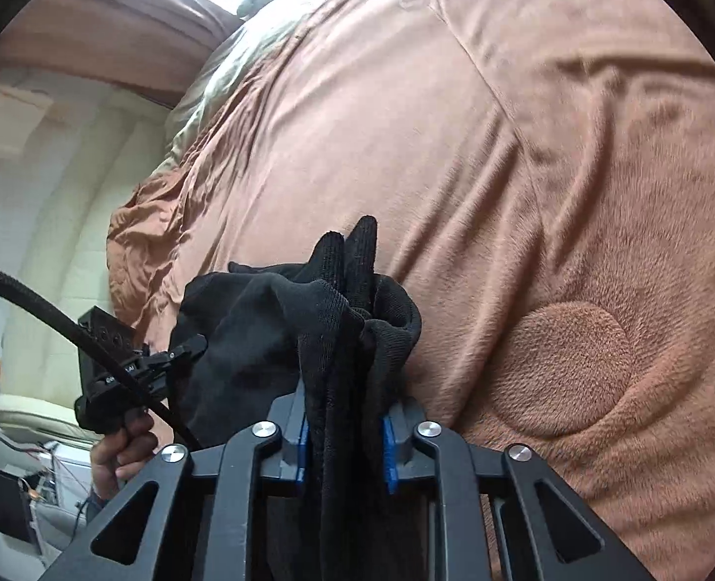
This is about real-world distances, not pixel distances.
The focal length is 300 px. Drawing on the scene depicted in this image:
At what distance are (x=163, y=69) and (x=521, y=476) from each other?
172.9cm

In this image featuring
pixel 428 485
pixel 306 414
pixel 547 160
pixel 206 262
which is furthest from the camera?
pixel 206 262

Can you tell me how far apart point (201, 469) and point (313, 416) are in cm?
3.7

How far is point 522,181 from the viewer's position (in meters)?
0.123

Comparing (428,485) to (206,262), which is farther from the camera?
(206,262)

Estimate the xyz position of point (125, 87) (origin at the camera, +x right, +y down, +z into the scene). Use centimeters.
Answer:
(-112.9, -101.6, 97.1)

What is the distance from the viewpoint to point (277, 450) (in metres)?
0.075

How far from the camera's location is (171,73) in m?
1.031

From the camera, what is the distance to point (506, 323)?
0.116 m

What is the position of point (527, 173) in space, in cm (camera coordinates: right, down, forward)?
(7.8, -5.4, 12.2)

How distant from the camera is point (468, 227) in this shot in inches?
5.34

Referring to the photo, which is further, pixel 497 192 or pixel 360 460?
pixel 497 192

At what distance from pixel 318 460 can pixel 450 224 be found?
0.378 ft

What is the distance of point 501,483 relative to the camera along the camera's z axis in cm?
6.3

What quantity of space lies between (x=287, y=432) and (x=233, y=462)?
0.018 metres

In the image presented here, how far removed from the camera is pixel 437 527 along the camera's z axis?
48 mm

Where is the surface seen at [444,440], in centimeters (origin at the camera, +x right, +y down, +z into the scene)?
(2.3, 3.9, 7.4)

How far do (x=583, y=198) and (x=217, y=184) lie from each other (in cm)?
49.8

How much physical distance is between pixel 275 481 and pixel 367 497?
1.80 inches

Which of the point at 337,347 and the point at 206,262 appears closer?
the point at 337,347

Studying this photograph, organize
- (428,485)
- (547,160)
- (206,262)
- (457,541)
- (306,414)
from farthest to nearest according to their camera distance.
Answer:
(206,262) > (547,160) > (306,414) > (428,485) > (457,541)

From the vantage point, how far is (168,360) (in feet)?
0.722

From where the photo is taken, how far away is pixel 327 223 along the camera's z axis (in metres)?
0.213
